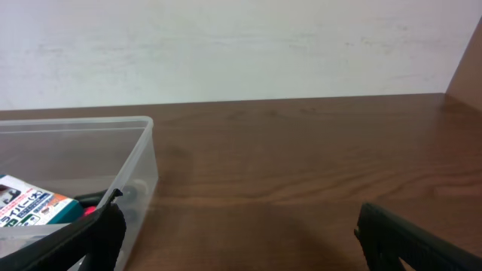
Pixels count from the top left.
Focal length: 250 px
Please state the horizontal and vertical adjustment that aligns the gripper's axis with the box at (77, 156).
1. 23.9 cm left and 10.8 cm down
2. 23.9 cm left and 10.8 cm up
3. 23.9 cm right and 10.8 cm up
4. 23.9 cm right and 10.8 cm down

1. 23.9 cm left and 10.8 cm down

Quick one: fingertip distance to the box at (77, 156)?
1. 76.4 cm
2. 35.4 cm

2. 35.4 cm

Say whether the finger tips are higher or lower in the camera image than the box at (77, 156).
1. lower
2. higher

1. lower

